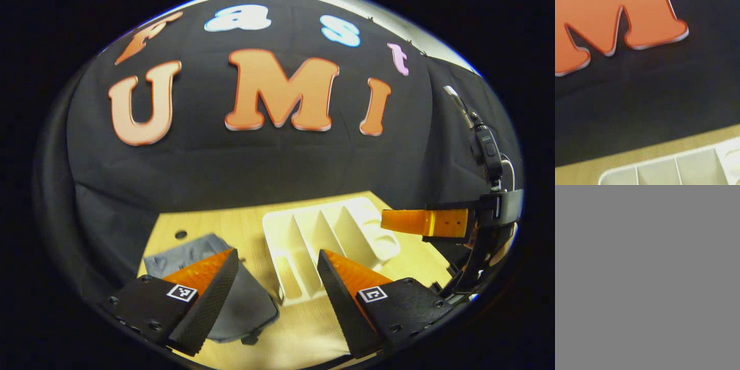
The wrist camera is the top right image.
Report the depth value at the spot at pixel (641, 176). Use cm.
39.7 cm from the camera.
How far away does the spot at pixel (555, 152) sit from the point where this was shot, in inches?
I'd estimate 26.0 in.
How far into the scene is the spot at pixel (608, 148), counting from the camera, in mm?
The spot at pixel (608, 148) sits about 667 mm away.
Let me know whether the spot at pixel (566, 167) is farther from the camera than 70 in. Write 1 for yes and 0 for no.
0
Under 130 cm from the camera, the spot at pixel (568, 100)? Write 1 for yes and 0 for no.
1
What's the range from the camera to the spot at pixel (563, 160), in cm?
68.9 cm or so.
